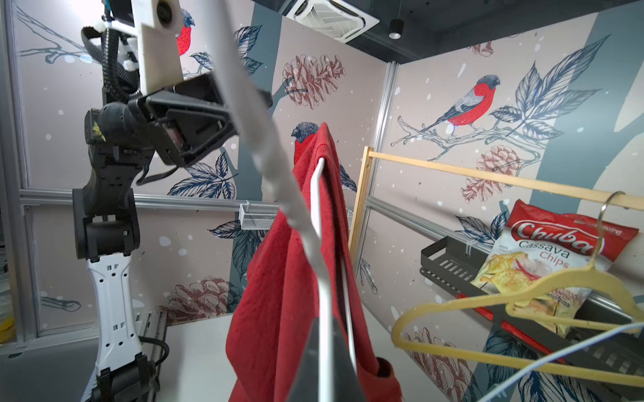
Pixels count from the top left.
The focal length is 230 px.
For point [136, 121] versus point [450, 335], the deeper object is point [450, 335].
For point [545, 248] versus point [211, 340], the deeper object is point [211, 340].
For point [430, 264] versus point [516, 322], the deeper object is point [430, 264].
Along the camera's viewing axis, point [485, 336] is 622 mm out.
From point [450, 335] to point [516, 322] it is 334 mm.
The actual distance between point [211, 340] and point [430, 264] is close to 669 mm.
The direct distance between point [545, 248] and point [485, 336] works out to 311 mm.
